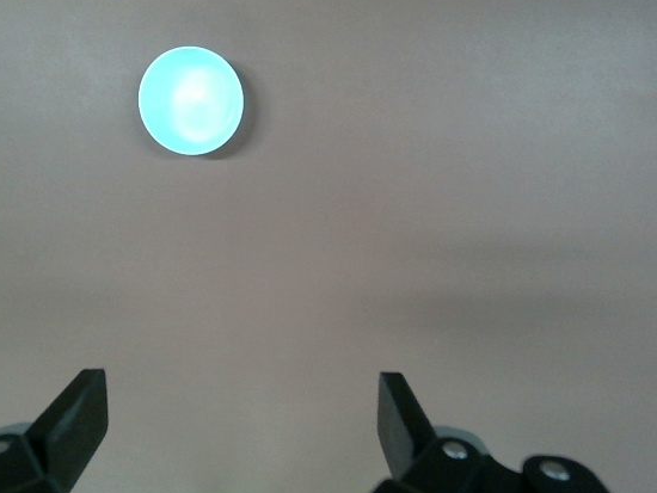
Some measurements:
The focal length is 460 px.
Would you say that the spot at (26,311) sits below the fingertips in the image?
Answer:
No.
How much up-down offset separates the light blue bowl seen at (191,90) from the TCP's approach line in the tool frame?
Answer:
Up: 162 mm.
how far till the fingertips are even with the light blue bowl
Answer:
~410 mm.
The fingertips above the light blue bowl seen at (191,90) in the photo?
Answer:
No.
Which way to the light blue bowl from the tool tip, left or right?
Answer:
Left.
